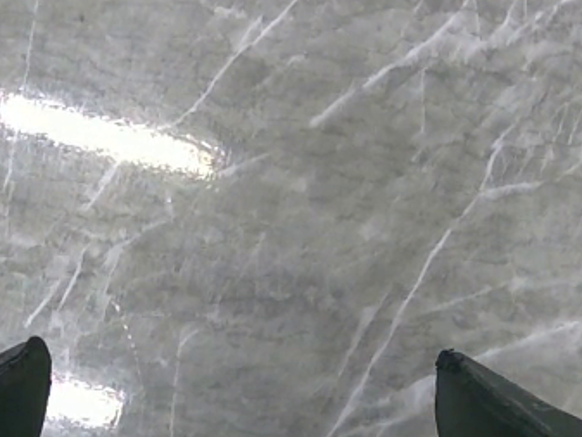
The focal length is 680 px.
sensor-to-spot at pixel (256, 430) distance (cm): 29.6
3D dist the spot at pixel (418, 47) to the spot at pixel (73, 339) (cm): 19.8
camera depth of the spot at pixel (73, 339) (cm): 28.5
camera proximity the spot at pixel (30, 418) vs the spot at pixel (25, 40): spot at pixel (30, 418)
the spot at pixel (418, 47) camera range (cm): 30.8
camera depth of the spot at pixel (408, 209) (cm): 30.7
